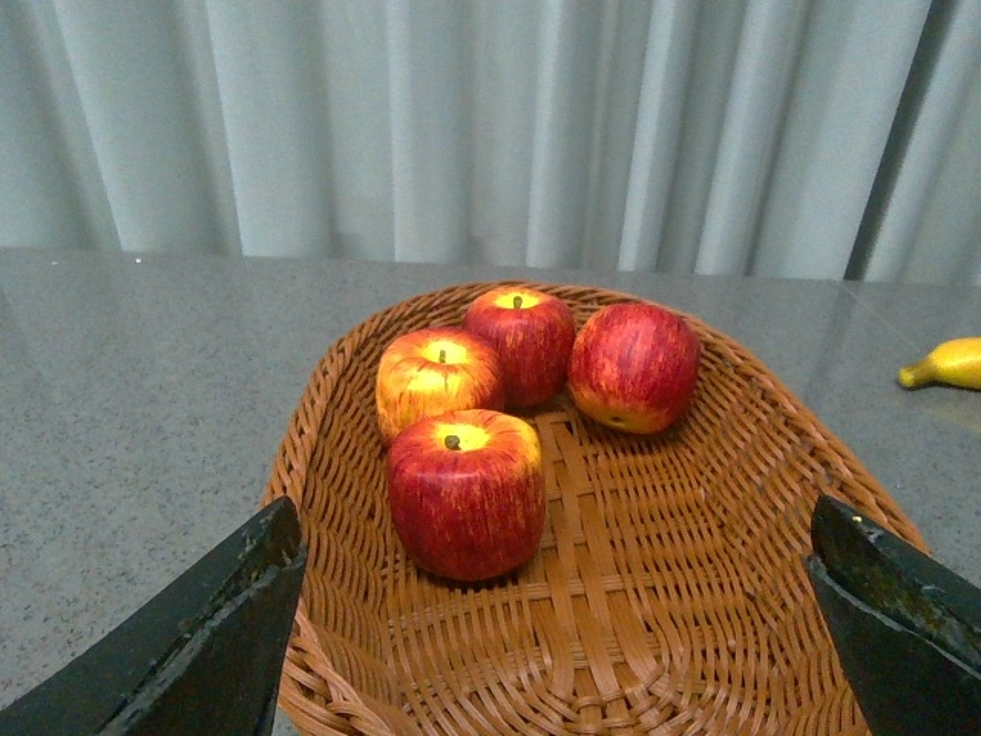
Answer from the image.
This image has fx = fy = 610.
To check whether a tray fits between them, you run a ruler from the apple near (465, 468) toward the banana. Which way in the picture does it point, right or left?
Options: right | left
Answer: right
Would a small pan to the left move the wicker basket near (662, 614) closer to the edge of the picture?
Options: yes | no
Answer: yes
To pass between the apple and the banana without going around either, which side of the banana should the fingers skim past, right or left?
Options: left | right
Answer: left
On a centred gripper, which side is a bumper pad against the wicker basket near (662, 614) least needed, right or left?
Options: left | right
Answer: left
